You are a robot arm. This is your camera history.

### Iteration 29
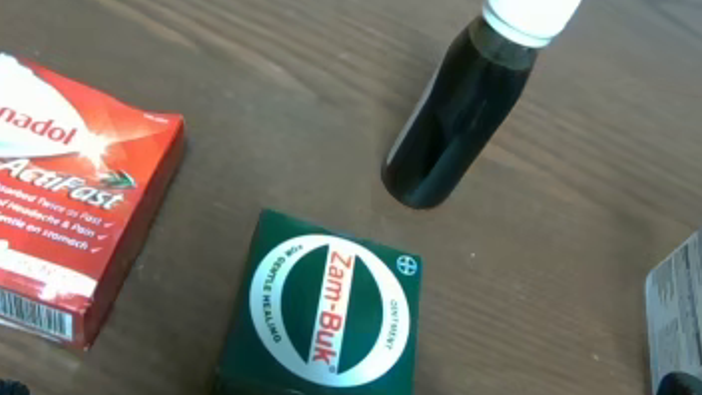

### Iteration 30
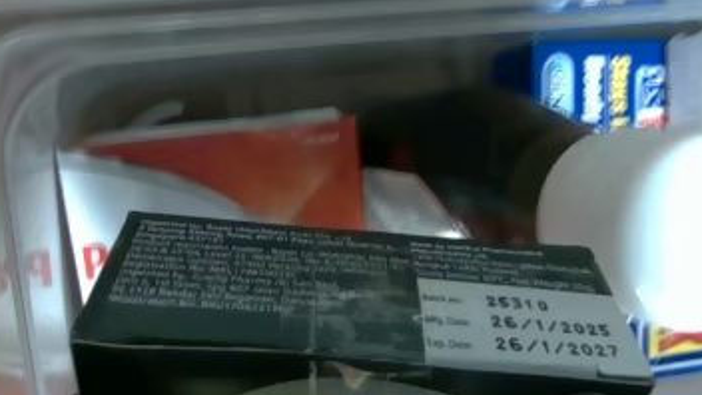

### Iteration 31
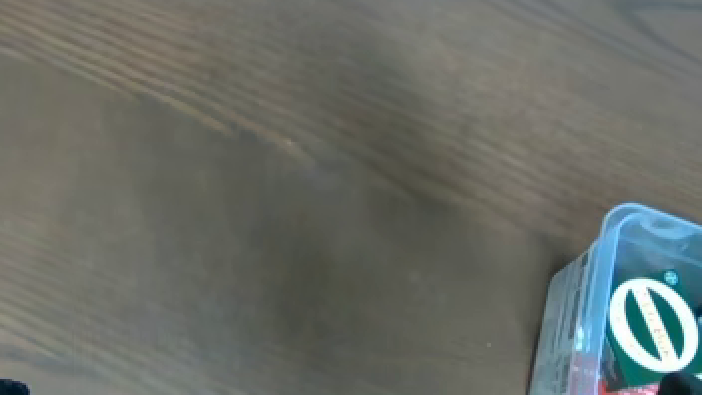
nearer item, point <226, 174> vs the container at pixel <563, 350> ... the container at pixel <563, 350>
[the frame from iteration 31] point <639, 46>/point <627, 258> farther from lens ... point <639, 46>
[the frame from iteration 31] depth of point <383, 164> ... 46.5 cm
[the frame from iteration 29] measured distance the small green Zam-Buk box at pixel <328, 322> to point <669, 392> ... 13.3 cm
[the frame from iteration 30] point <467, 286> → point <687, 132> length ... 4.0 cm
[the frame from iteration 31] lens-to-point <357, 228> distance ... 44.3 cm
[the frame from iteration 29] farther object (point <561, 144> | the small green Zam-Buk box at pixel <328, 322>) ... point <561, 144>
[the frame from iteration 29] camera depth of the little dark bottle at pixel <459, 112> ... 24.6 cm
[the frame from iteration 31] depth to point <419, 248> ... 44.5 cm
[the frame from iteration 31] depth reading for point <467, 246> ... 45.2 cm
